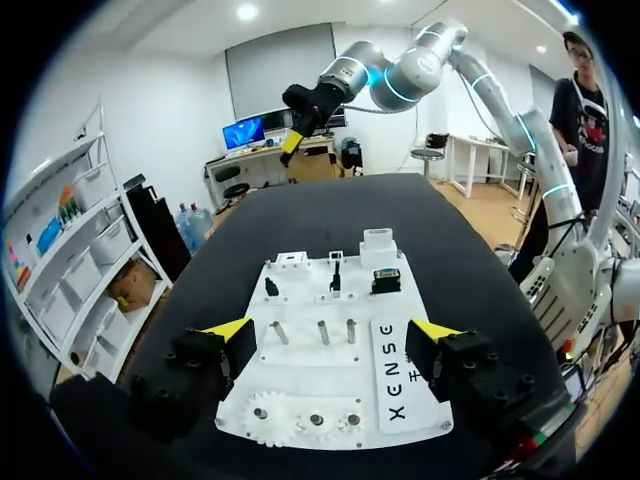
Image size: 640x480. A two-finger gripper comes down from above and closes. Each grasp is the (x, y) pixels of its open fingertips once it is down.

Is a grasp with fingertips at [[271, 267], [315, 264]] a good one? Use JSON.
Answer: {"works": true}

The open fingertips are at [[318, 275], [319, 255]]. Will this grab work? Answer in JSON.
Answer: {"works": false, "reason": "misses"}

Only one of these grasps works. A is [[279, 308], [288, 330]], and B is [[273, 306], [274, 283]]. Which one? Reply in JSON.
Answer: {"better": "B", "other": "misses"}

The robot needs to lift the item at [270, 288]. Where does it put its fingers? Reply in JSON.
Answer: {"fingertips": [[260, 302], [287, 286]]}

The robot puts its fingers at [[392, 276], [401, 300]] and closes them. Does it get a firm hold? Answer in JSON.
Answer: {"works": true}

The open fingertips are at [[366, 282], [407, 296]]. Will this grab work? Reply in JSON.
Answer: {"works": true}

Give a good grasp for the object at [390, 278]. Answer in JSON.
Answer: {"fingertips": [[359, 292], [411, 285]]}

